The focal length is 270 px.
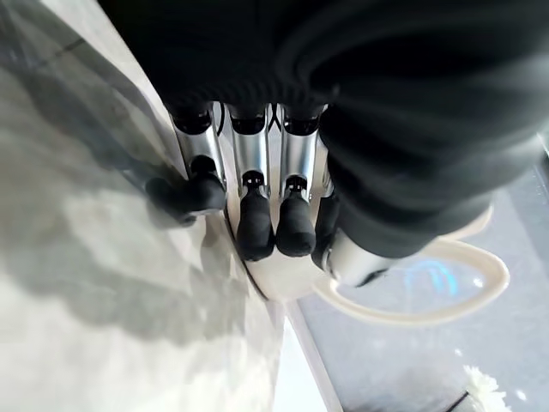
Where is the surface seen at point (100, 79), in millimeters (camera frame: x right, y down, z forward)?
(-75, -60, 112)

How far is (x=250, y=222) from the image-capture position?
0.404 feet

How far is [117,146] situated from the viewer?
0.11 metres

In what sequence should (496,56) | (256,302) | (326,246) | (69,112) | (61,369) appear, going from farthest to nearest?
(256,302) → (326,246) → (69,112) → (61,369) → (496,56)

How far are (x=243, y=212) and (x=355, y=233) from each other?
0.192 ft

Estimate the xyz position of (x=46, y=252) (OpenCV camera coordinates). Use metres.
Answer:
(-0.060, 0.008, 0.068)

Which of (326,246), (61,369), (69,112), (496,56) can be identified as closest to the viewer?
(496,56)

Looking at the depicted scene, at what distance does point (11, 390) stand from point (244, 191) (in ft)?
0.34

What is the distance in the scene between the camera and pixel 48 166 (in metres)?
0.08

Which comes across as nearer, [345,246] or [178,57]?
[178,57]

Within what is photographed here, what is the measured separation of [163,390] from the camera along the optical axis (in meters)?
0.10

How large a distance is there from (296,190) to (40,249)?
0.10 m

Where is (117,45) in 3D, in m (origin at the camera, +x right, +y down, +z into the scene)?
(-0.078, -0.086, 0.128)

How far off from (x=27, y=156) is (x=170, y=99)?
40 millimetres

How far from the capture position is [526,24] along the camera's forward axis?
4.0cm

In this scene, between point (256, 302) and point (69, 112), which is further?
point (256, 302)

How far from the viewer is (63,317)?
0.07 metres

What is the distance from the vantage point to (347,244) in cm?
10.0

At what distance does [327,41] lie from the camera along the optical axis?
52 mm

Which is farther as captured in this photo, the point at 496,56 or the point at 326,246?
the point at 326,246

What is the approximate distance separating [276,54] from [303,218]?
2.91 inches

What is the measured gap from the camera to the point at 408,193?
65 mm

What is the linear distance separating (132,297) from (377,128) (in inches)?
3.78
